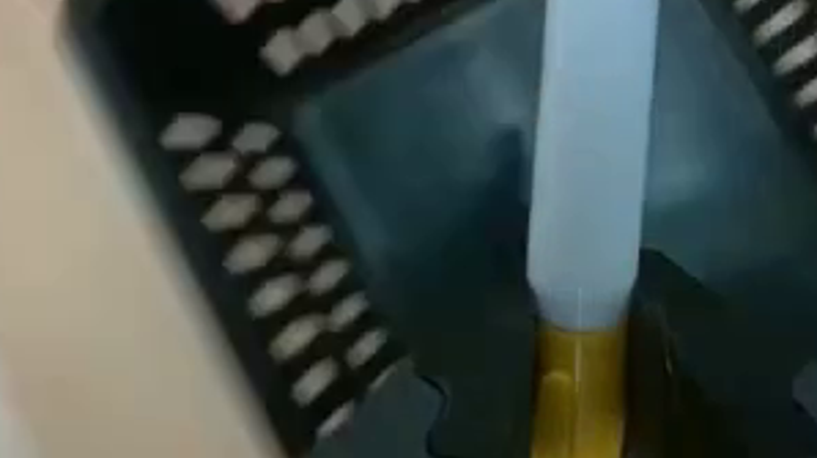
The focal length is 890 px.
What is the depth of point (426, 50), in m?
0.17
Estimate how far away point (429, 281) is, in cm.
16.7
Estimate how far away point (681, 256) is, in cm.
16.9
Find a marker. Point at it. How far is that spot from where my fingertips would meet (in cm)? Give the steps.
Where the fingertips would meet: at (574, 277), depth ≈ 10.9 cm
Marker: at (599, 42), depth ≈ 8.5 cm
Ahead = object depth - fingertip depth = 8.5 - 10.9 = -2.4 cm
Right of the fingertips ≈ 0.0 cm
Down from the fingertips ≈ -2.6 cm
Distance = √(ahead² + right² + down²) = √((-2.4)² + 0.0² + (-2.6)²) = 3.5 cm
